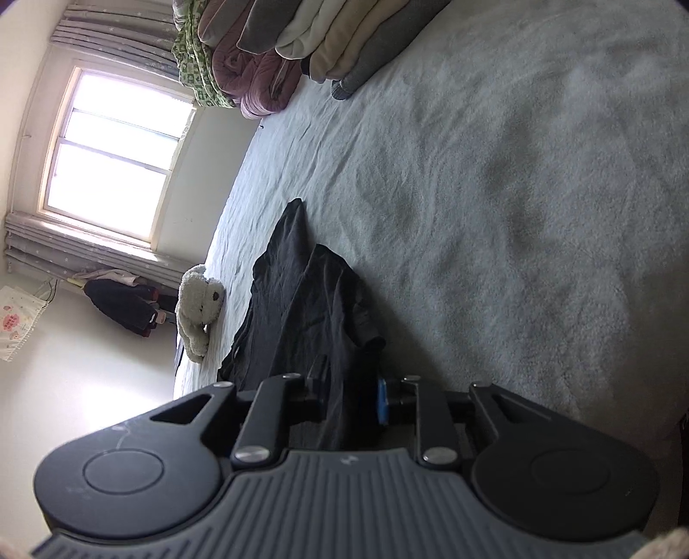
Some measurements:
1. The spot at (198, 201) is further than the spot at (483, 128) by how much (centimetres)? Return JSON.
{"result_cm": 226.6}
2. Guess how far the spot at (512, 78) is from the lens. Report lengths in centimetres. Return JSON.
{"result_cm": 12.6}
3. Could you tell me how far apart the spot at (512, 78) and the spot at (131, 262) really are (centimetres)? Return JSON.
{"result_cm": 290.3}
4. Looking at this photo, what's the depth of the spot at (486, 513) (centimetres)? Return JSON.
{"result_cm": 3.9}
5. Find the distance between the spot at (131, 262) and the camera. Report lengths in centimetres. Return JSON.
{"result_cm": 229.0}
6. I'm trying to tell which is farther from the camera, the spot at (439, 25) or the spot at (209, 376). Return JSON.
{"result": "spot at (209, 376)"}
